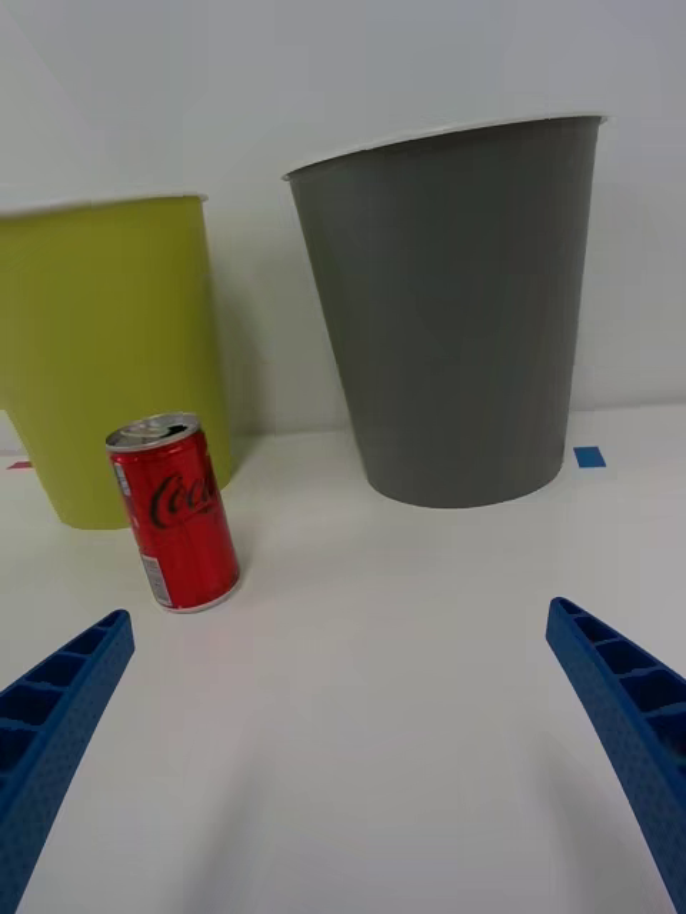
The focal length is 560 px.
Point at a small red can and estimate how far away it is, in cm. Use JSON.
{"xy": [176, 513], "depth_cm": 29.6}
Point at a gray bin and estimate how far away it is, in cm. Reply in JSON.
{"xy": [450, 309], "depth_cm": 33.2}
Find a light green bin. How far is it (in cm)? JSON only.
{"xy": [107, 343], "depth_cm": 38.0}
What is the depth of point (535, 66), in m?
0.422
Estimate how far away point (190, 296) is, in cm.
41.1
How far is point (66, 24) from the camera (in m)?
0.470
